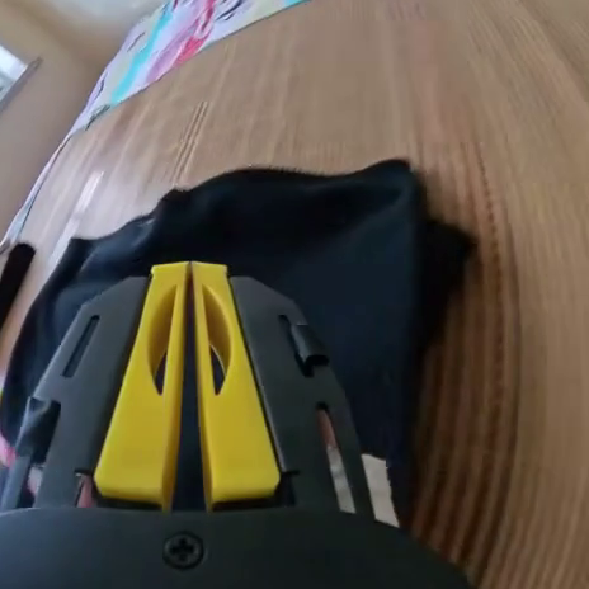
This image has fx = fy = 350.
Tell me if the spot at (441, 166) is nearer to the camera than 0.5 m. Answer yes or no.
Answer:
yes
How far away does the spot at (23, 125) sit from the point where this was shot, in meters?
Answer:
1.274 m
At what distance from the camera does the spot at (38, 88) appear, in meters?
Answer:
1.305 m
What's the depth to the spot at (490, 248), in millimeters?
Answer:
244 mm
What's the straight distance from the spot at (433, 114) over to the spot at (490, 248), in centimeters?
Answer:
15.0 cm
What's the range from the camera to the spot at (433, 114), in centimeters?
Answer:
31.2 cm
